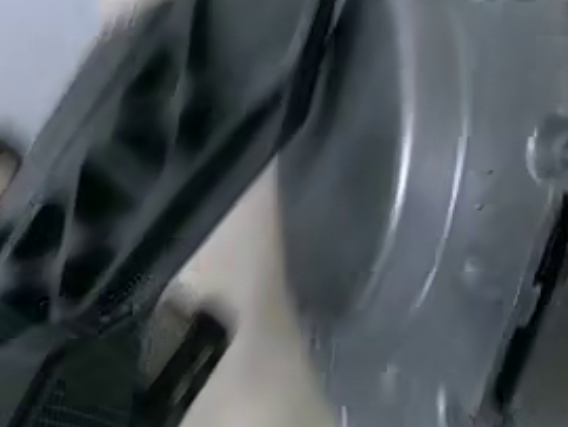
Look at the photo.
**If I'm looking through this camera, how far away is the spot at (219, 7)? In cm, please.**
10.7 cm.

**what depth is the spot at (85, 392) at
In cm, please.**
7.9 cm.

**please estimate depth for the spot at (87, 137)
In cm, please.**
10.8 cm.

